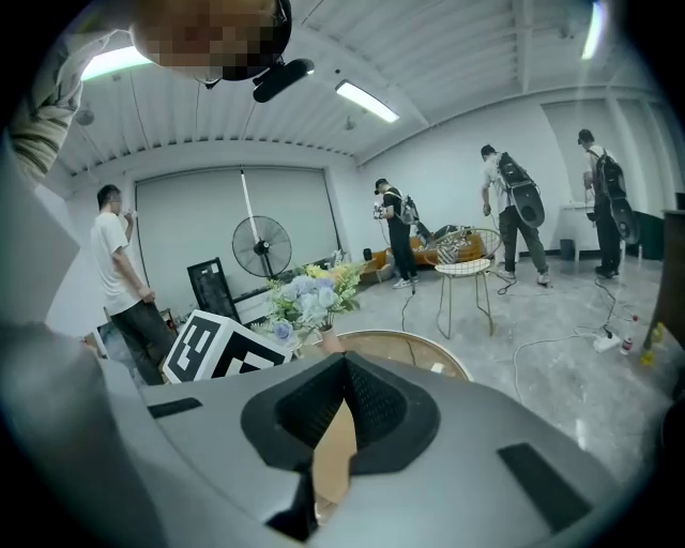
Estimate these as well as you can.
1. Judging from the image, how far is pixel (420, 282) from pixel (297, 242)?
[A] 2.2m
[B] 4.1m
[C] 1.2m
A
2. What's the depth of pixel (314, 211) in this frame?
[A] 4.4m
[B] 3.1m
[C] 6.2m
B
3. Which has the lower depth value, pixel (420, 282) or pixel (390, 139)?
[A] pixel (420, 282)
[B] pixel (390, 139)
A
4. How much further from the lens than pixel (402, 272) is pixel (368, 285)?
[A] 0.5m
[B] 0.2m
A
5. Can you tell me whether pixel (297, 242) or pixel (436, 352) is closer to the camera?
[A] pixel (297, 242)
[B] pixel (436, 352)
B
